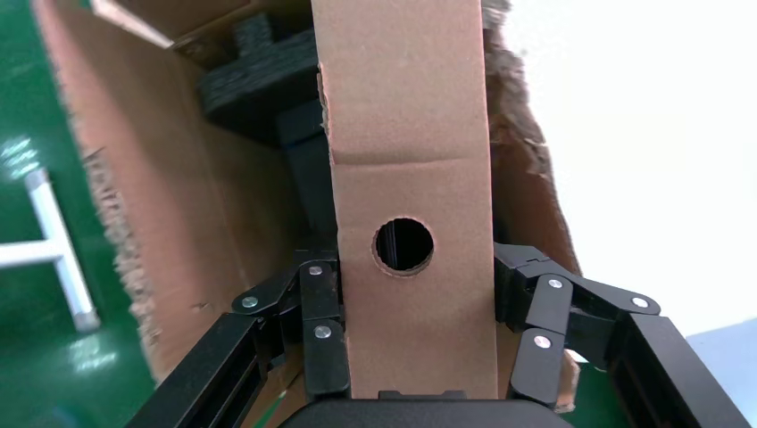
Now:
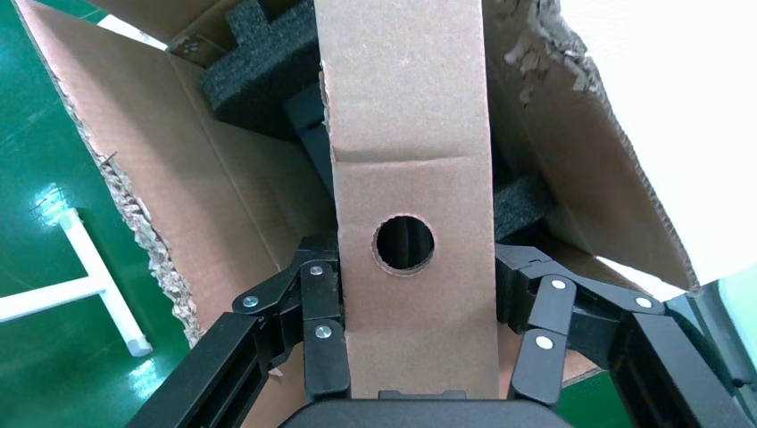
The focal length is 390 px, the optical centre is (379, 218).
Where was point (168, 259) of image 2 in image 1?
[135, 256]
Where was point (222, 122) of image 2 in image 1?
[213, 125]
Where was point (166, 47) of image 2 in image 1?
[171, 44]
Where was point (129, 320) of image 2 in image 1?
[81, 291]
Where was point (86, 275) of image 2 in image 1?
[43, 238]
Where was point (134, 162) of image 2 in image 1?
[120, 158]
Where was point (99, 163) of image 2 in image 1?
[85, 155]
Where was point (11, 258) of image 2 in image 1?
out of view
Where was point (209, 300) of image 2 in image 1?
[169, 300]
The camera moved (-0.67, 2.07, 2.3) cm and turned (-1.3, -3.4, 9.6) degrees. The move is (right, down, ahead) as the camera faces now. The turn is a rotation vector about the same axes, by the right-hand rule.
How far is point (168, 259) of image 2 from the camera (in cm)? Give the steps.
Same point in image 1: (135, 256)
Lens distortion: small
Without the rotation = (135, 256) rotated by (1.3, 3.4, -9.6) degrees = (175, 283)
Shift in y = 283 - 259 = 24 px
Pixels from centre = 283 - 218 = 65 px
Depth = (focal length * move down - pixels from centre * move ahead) / shift = (390 * 2.07 - 65 * 2.3) / 24 = (807.3 - 149.5) / 24 = 657.8 / 24 = 27.4 cm
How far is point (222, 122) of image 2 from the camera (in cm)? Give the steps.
Same point in image 1: (213, 125)
Lens distortion: small
Without the rotation = (213, 125) rotated by (1.3, 3.4, -9.6) degrees = (225, 145)
Shift in y = 145 - 122 = 23 px
Pixels from centre = 145 - 218 = -73 px
Depth = (focal length * move down - pixels from centre * move ahead) / shift = (390 * 2.07 - (-73) * 2.3) / 23 = (807.3 - (-167.9)) / 23 = 975.2 / 23 = 42.4 cm
